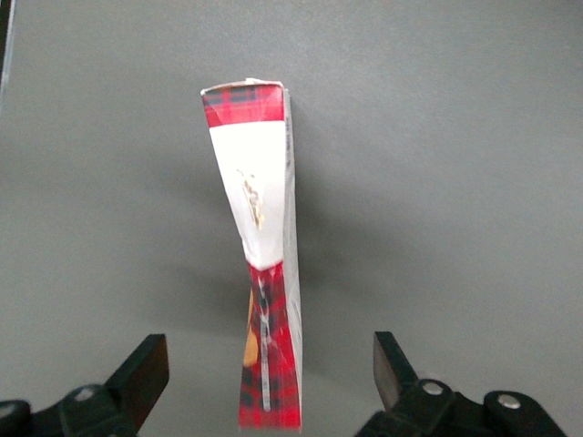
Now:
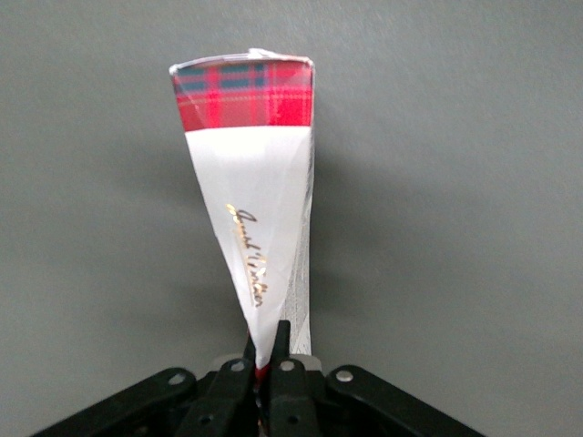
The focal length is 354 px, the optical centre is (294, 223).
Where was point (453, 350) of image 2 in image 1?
[392, 313]
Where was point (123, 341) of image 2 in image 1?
[138, 285]
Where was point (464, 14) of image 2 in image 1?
[409, 63]
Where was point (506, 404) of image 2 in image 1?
[431, 361]
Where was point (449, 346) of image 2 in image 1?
[389, 310]
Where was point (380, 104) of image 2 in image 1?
[347, 121]
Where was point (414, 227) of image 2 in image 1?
[366, 214]
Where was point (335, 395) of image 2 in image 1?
on the gripper
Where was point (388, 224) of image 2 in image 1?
[348, 210]
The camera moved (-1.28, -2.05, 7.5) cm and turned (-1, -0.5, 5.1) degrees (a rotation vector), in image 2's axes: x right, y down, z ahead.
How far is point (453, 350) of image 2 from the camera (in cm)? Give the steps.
In image 1: (392, 313)
Lens distortion: small
Corrected for the turn = (392, 313) rotated by (1, 0.5, -5.1) degrees = (402, 298)
Shift in y = 298 − 350 = -52 px
Pixels from centre = 298 − 223 = 75 px
Depth = (focal length × move down − pixels from centre × move ahead) ÷ shift = (354 × (-2.05) − 75 × 7.5) ÷ (-52) = (-725.7 − 562.5) ÷ (-52) = -1288.2 ÷ (-52) = 24.8 cm
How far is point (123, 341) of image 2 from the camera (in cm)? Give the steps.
In image 1: (138, 285)
Lens distortion: small
Corrected for the turn = (138, 285) rotated by (1, 0.5, -5.1) degrees = (148, 292)
Shift in y = 292 − 341 = -49 px
Pixels from centre = 292 − 223 = 69 px
Depth = (focal length × move down − pixels from centre × move ahead) ÷ shift = (354 × (-2.05) − 69 × 7.5) ÷ (-49) = (-725.7 − 517.5) ÷ (-49) = -1243.2 ÷ (-49) = 25.4 cm
